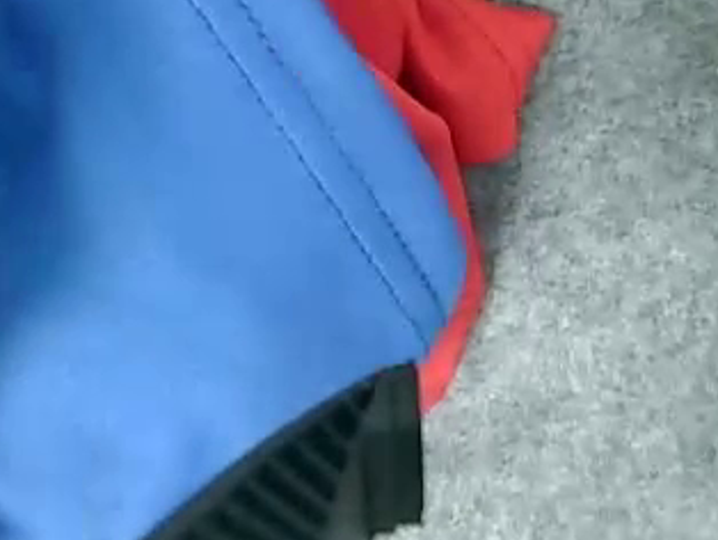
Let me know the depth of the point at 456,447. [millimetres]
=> 235 millimetres
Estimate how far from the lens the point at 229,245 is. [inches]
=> 6.6 inches
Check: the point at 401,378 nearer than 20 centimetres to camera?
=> yes
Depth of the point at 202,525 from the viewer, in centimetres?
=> 10.2 centimetres
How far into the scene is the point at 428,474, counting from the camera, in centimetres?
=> 23.7 centimetres
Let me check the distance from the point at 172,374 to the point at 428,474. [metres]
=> 0.082 metres
